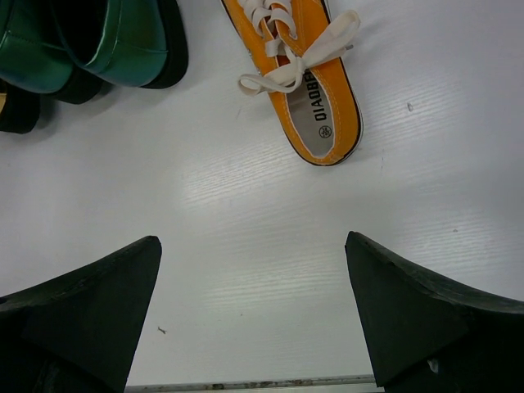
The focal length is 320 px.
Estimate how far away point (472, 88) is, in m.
0.266
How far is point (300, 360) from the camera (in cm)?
34.4
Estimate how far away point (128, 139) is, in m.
0.386
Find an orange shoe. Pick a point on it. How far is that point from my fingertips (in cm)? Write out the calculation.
Where the fingertips would meet: pixel (252, 240), depth ~ 14.9 cm
Orange shoe: pixel (295, 48), depth ~ 24.5 cm
Ahead = object depth - fingertip depth = 24.5 - 14.9 = 9.6 cm
Right of the fingertips ~ 3.0 cm
Down from the fingertips ~ -13.4 cm
Distance = sqrt(ahead**2 + right**2 + down**2) = sqrt(9.6**2 + 3.0**2 + (-13.4)**2) = 16.8 cm
